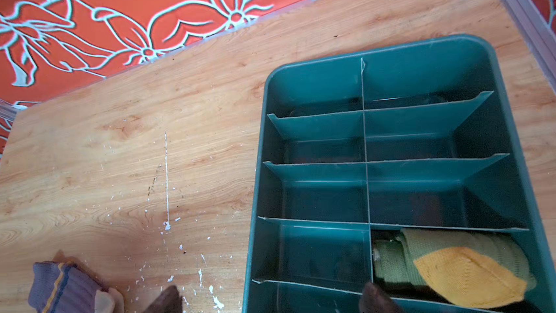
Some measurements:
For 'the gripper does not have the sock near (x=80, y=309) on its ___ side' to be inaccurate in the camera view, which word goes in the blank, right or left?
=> left
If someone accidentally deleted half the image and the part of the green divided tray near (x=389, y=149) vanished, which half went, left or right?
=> right
